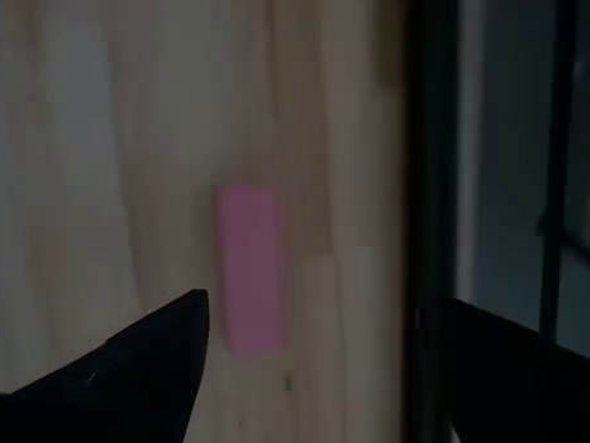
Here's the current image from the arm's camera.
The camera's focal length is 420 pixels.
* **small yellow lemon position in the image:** not found
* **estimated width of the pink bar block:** 25 mm
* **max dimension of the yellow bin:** yellow bin not found
